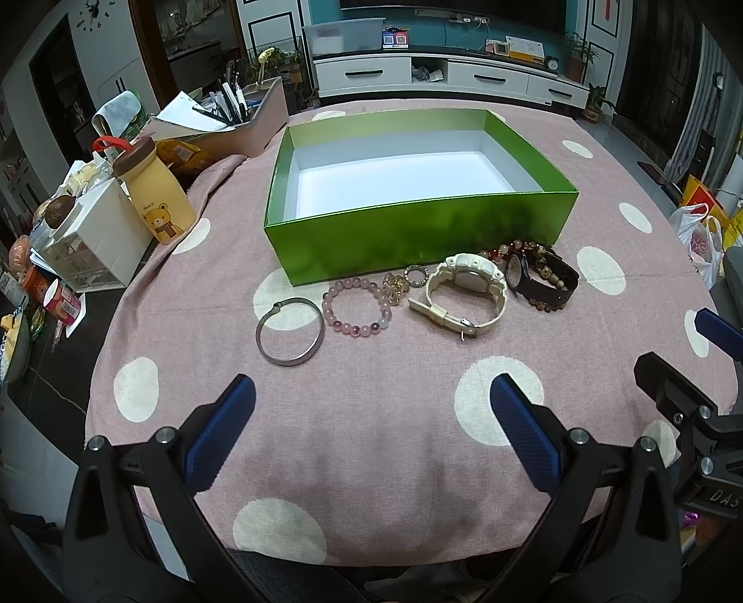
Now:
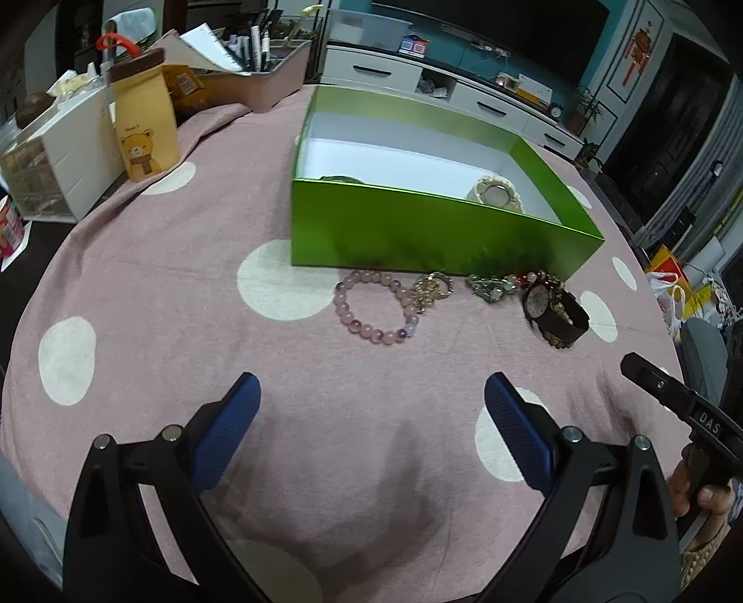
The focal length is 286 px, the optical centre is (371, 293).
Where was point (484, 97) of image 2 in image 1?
[479, 69]
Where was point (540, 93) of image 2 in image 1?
[532, 50]
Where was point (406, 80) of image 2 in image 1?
[399, 73]
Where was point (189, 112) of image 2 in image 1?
[195, 173]
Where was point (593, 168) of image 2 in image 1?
[607, 112]
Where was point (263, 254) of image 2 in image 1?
[271, 283]
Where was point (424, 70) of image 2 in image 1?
[413, 59]
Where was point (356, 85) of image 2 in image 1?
[354, 91]
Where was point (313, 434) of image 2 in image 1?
[314, 412]
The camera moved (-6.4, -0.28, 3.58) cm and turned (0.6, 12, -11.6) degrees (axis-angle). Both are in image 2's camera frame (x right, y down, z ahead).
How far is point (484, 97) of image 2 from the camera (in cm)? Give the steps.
Match in image 1: (479, 69)
Lens distortion: too large to triangulate
Depth by eye ≈ 145.2 cm
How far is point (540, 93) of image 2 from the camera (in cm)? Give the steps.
Match in image 1: (532, 50)
Lens distortion: too large to triangulate
Depth by eye ≈ 152.5 cm
